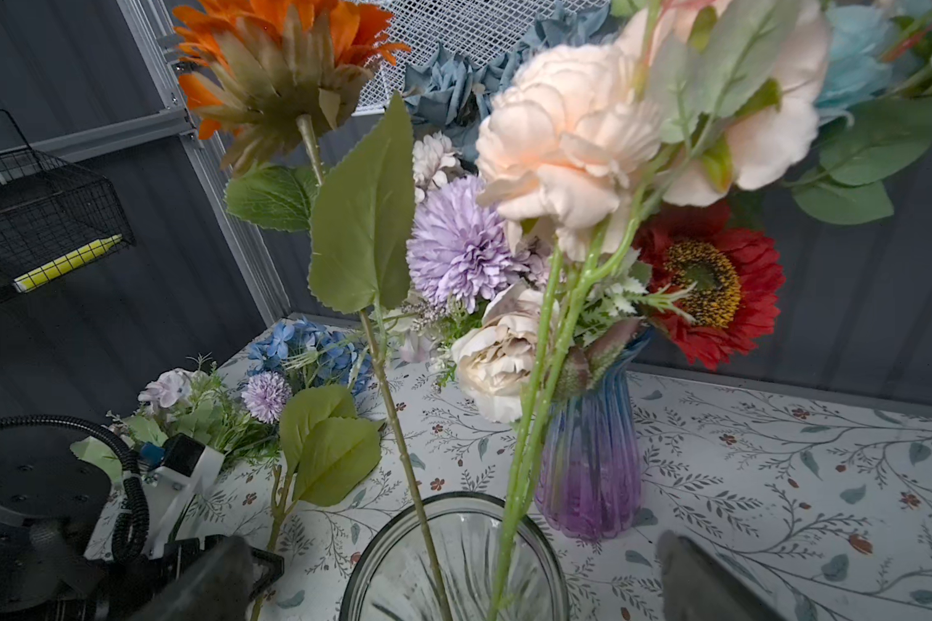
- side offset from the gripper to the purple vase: 0.118 m right
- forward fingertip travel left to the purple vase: 0.203 m
